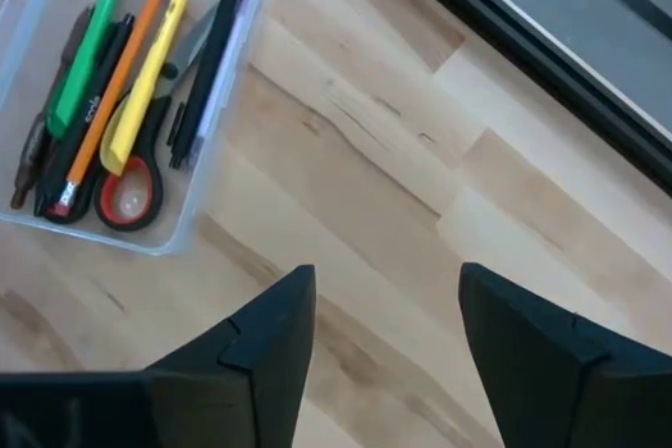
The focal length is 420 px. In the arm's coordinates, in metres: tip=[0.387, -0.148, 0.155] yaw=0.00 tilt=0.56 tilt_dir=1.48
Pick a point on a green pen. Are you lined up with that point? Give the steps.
Green pen: pixel (62, 110)
Where the gripper would land: (360, 296)
Offset right in the image ≈ -0.183 m
Offset up in the image ≈ 0.109 m
Image right, in the arm's axes = (cos(yaw), sin(yaw)) = (cos(0.00), sin(0.00)) = (1.000, 0.000)
Image up, in the arm's axes = (-sin(yaw), cos(yaw)) = (0.000, 1.000)
Move = offset right * image right + offset up * image up = -0.183 * (1.000, 0.000) + 0.109 * (0.000, 1.000) = (-0.183, 0.109) m
New position = tip + move = (0.387, -0.148) + (-0.183, 0.109) = (0.204, -0.039) m
Distance to move = sqrt((-0.183)^2 + 0.109^2) = 0.213 m
Lined up (within 0.02 m)? 0.213 >= 0.02, so no
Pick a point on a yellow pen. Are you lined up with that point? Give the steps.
Yellow pen: pixel (113, 160)
Where the gripper would land: (360, 296)
Offset right in the image ≈ -0.148 m
Offset up in the image ≈ 0.078 m
Image right, in the arm's axes = (cos(yaw), sin(yaw)) = (cos(0.00), sin(0.00)) = (1.000, 0.000)
Image up, in the arm's axes = (-sin(yaw), cos(yaw)) = (0.000, 1.000)
Move = offset right * image right + offset up * image up = -0.148 * (1.000, 0.000) + 0.078 * (0.000, 1.000) = (-0.148, 0.078) m
New position = tip + move = (0.387, -0.148) + (-0.148, 0.078) = (0.239, -0.070) m
Distance to move = sqrt((-0.148)^2 + 0.078^2) = 0.167 m
Lined up (within 0.02 m)? 0.167 >= 0.02, so no
